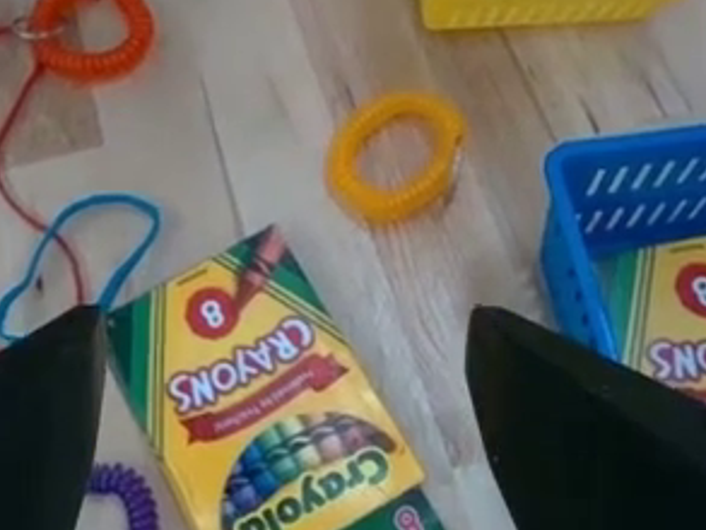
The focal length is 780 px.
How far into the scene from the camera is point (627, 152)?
9.69 inches

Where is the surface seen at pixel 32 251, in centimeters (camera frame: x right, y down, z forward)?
(-11.9, -0.4, 27.6)

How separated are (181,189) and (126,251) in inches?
1.26

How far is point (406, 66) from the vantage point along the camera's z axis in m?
0.31

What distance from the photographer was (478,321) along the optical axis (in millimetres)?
109

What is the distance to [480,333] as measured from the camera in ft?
0.35

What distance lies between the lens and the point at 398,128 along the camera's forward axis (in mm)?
304

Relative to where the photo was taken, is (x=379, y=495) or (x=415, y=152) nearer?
(x=379, y=495)

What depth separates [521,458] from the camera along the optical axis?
9.6 centimetres

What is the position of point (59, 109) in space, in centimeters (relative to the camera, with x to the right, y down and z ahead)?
(-11.7, -6.2, 29.5)

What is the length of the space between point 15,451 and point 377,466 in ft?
0.64

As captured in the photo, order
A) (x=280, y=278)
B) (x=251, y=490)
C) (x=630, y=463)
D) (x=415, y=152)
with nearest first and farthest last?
1. (x=630, y=463)
2. (x=251, y=490)
3. (x=280, y=278)
4. (x=415, y=152)

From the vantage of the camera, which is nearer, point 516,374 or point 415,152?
point 516,374

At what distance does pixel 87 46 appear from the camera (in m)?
0.30

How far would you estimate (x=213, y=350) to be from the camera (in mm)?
260

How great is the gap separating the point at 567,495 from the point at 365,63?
9.78 inches

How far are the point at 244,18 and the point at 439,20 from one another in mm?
78

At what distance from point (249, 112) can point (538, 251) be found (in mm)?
118

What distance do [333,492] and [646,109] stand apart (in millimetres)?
186

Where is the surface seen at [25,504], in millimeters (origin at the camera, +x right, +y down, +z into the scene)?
(-31, 23, 73)

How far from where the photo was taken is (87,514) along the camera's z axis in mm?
249

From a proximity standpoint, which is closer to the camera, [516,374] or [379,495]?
[516,374]

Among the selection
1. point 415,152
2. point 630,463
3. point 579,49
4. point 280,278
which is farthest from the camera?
point 579,49
